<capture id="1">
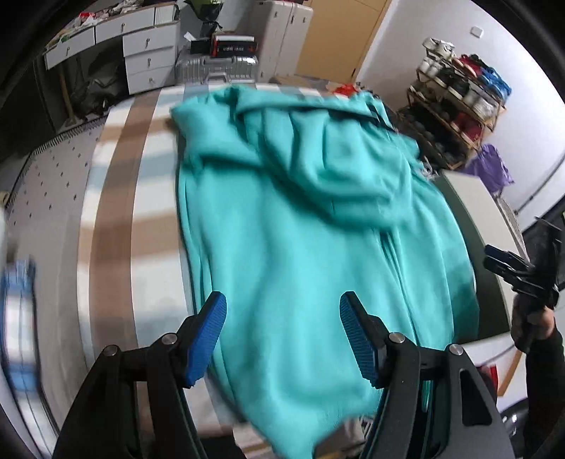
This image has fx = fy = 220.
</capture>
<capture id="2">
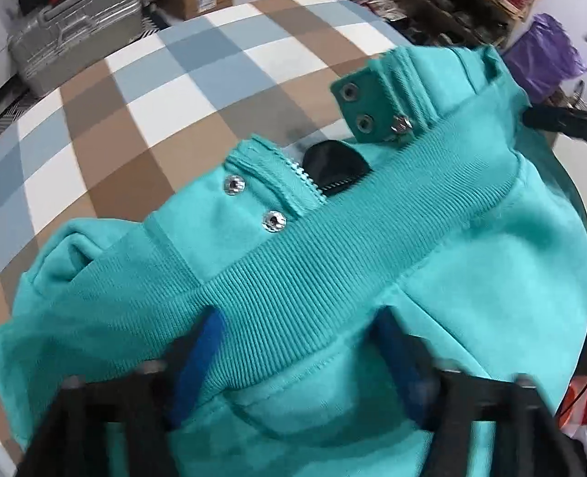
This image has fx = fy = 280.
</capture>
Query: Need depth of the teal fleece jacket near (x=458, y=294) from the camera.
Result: Close to 99mm.
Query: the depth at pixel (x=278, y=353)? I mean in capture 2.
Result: Depth: 86mm.
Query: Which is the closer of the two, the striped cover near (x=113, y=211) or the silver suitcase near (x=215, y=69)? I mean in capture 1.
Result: The striped cover, it seems.
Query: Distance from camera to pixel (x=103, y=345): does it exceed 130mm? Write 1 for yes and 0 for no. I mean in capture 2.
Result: 0
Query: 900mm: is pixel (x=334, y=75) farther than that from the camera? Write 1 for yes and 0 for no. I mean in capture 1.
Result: 1
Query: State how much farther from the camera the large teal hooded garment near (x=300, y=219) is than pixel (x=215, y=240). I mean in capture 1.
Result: It's 35mm farther away.
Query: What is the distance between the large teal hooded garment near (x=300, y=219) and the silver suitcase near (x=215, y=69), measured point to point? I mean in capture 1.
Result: Best guess: 1050mm.
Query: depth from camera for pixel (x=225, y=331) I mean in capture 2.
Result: It's about 92mm away.
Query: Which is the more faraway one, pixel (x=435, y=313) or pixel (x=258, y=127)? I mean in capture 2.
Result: I'd go with pixel (x=258, y=127).
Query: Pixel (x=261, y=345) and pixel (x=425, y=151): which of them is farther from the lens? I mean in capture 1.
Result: Farther: pixel (x=425, y=151)
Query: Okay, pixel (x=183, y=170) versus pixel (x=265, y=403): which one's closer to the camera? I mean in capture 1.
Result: Closer: pixel (x=265, y=403)
